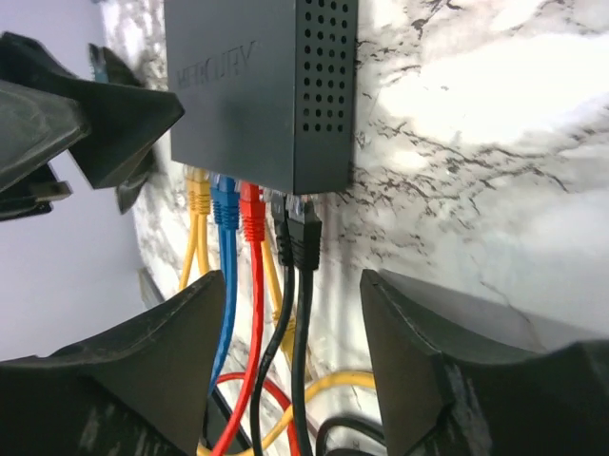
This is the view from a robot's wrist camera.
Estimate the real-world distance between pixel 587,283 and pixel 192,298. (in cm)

approx. 10cm

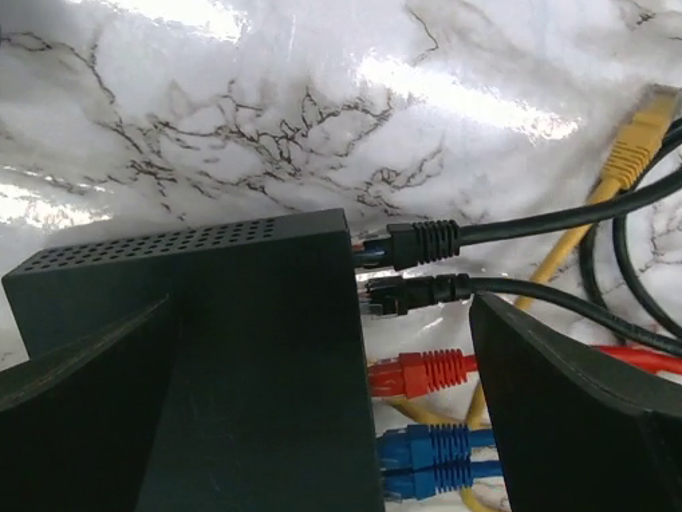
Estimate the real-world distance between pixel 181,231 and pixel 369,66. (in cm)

approx. 8cm

